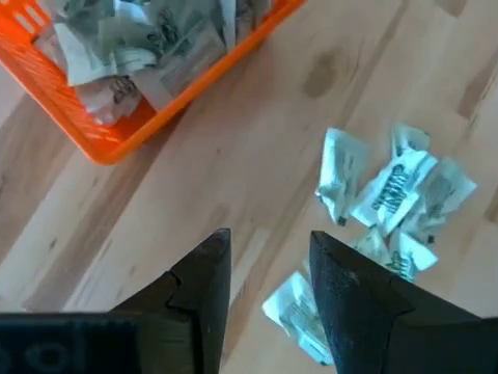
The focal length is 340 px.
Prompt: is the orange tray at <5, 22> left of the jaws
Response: Yep

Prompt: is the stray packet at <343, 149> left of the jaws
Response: Nope

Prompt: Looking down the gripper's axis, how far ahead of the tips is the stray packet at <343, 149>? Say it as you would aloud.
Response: Twelve centimetres

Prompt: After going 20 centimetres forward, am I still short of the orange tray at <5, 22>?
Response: Nope

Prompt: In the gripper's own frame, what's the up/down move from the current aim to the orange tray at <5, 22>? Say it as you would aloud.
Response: Up: eight centimetres

